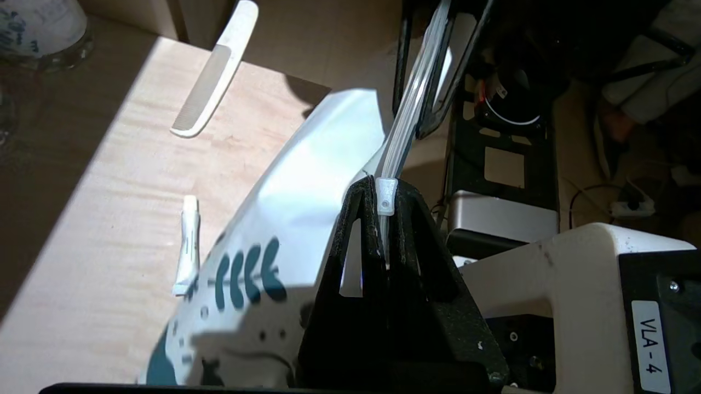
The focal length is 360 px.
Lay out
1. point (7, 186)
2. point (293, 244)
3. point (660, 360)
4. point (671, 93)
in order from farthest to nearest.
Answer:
1. point (671, 93)
2. point (7, 186)
3. point (660, 360)
4. point (293, 244)

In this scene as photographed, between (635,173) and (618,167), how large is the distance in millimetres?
89

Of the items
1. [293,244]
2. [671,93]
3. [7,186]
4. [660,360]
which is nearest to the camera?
[293,244]

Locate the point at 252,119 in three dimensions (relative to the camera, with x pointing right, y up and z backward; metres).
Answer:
(-0.089, 0.074, -0.315)

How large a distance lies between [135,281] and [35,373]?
7.4 centimetres

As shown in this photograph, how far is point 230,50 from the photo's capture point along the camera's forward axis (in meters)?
0.33

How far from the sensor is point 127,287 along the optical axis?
0.25 metres

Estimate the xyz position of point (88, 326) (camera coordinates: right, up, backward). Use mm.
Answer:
(-177, -83, -237)

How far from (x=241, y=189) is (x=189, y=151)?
54mm

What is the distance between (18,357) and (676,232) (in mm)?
1932

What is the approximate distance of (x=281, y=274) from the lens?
0.13m

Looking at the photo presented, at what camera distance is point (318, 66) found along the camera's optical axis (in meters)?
1.34

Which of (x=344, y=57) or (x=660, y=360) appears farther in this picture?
(x=344, y=57)

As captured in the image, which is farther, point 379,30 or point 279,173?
point 379,30

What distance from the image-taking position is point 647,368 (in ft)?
0.54

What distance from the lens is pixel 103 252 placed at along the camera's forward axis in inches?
10.00

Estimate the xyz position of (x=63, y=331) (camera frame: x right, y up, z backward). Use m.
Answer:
(-0.190, -0.085, -0.233)

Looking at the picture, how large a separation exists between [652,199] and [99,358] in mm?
1866

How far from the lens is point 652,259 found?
0.580 ft

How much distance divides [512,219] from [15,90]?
0.51 m

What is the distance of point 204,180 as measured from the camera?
0.944 ft

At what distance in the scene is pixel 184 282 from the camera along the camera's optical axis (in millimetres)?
250

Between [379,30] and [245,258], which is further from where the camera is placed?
[379,30]
